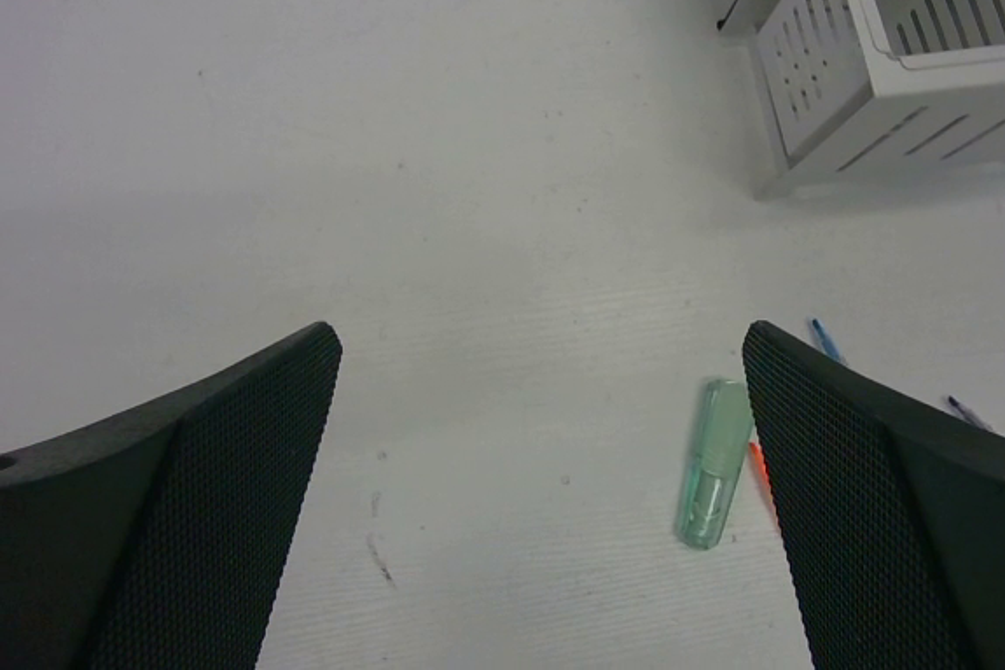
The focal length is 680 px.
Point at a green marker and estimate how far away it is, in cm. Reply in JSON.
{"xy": [724, 417], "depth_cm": 35.1}
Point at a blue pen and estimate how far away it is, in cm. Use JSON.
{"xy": [822, 333], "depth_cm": 37.6}
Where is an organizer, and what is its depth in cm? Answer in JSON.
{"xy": [927, 14], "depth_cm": 35.3}
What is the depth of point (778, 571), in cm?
34.6
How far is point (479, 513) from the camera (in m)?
0.339
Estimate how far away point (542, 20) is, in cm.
40.7
